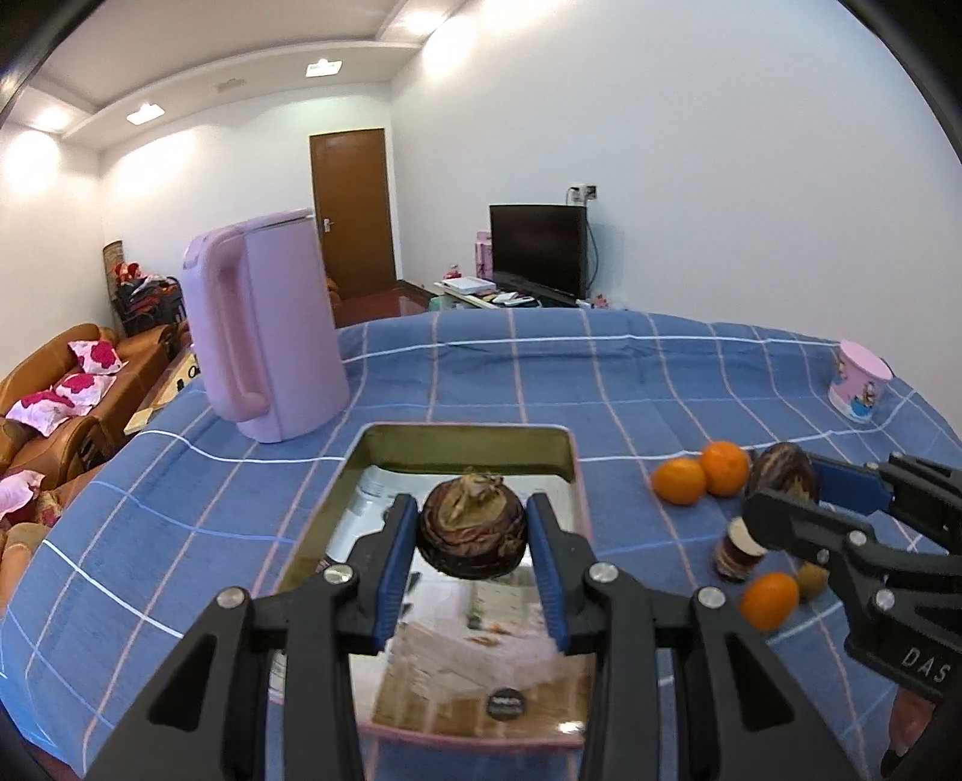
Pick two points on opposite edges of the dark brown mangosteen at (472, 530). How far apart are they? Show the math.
Actual span: about 3.4 cm
Edge pixels: (472, 473), (472, 580)
Span in pixels = 580 - 473 = 107 px
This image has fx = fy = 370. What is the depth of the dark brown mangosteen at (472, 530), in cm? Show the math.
Depth = focal length * actual span / span in pixels = 370 * 3.4 / 107 = 11.8 cm
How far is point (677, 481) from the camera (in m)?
0.228
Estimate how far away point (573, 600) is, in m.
0.072
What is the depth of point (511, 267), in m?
1.978
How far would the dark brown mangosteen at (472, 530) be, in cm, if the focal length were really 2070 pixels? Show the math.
Depth = focal length * actual span / span in pixels = 2070 * 3.4 / 107 = 65.8 cm
